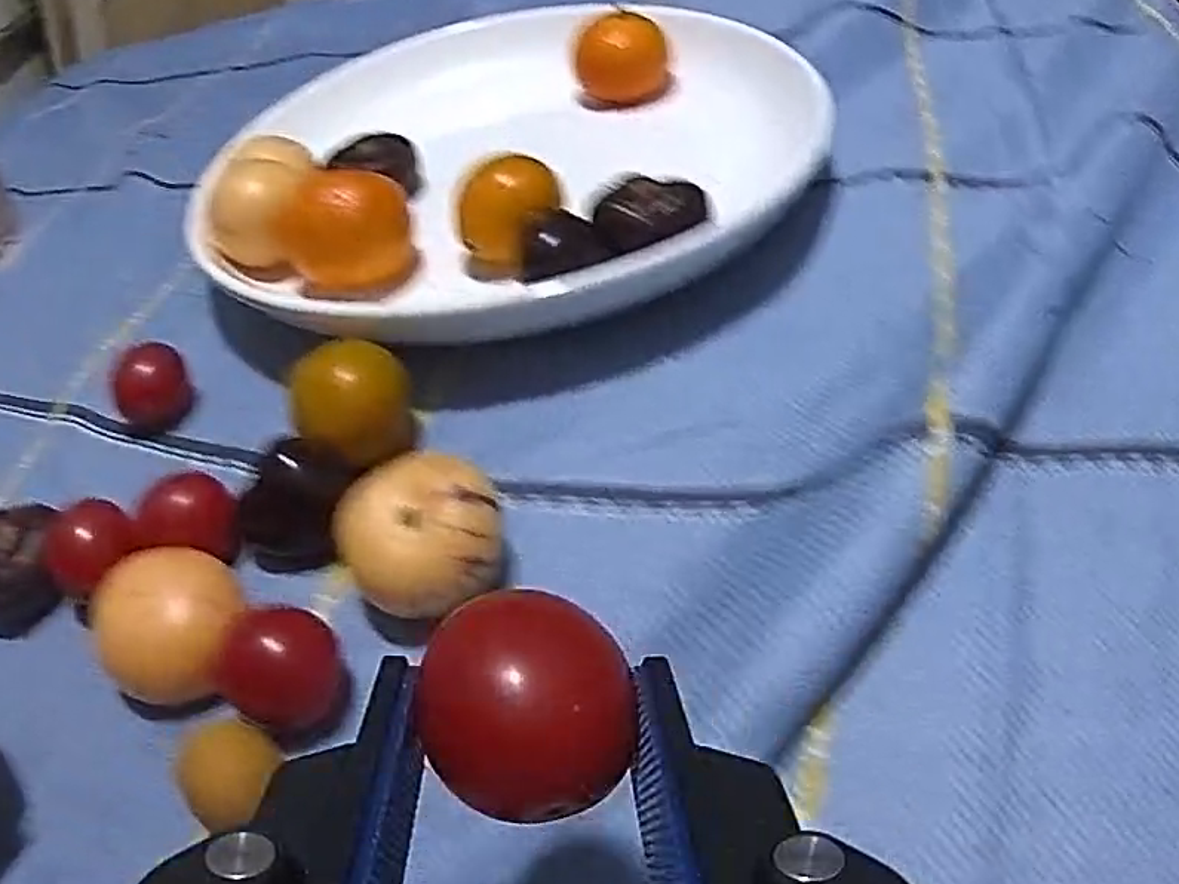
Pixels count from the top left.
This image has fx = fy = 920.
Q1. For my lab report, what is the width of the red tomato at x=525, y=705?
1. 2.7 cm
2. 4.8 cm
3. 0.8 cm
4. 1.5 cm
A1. 1.

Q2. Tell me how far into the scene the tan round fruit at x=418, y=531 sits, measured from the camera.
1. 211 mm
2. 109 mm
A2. 1.

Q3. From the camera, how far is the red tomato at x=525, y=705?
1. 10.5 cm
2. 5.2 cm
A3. 1.

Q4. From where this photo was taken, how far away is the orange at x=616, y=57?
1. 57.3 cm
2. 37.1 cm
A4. 2.

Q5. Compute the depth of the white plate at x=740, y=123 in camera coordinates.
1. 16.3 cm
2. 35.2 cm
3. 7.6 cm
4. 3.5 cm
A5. 2.

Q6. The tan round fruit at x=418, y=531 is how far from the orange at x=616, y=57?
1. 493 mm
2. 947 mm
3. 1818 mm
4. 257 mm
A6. 4.

